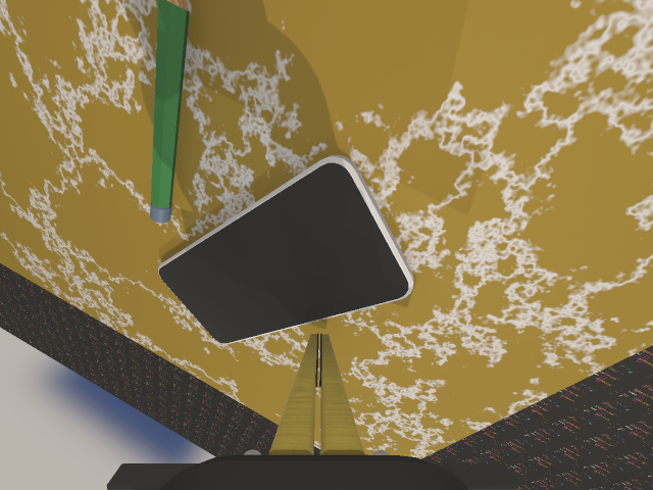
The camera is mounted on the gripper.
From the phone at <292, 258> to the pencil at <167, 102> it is 3.4 inches.
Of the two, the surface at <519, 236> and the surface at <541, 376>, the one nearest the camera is the surface at <519, 236>.
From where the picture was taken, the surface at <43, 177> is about 6.4 inches away.
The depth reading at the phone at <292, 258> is 4.7 inches.
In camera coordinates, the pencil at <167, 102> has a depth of 4.0 inches.
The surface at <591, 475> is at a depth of 55.9 inches.
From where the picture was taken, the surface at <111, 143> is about 5.2 inches away.
